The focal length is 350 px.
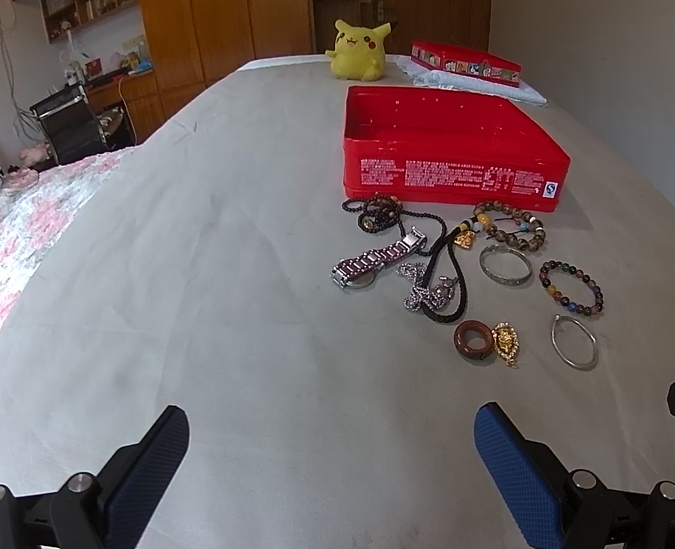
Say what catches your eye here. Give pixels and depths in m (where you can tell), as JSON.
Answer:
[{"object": "coloured bead bracelet", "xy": [572, 288]}, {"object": "engraved silver bangle", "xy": [506, 263]}, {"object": "plain silver bangle", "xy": [575, 343]}, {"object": "folded cloth", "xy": [485, 88], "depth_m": 0.711}, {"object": "brown bead bracelet", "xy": [511, 225]}, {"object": "gold pendant", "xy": [506, 344], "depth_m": 0.223}]

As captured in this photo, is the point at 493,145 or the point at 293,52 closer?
the point at 493,145

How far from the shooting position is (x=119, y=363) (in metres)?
0.222

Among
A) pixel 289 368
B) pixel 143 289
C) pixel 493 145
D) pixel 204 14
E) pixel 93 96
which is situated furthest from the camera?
pixel 93 96

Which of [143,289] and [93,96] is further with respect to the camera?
[93,96]

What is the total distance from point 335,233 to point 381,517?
0.776ft

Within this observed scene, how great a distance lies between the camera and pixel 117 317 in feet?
0.838

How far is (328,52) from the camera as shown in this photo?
720 mm

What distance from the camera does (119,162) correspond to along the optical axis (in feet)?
4.384

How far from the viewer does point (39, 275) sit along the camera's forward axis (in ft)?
1.008

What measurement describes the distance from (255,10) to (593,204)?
2193 millimetres

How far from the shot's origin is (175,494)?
15.6 cm

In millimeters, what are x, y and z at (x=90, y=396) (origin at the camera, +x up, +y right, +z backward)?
(-85, -182, -201)

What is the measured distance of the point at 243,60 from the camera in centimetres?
192.5

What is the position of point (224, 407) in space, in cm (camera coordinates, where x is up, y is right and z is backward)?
(-8.1, -7.0, -19.9)

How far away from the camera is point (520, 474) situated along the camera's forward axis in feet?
0.226

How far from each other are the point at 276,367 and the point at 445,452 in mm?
118

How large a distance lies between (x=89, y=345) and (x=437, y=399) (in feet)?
0.887
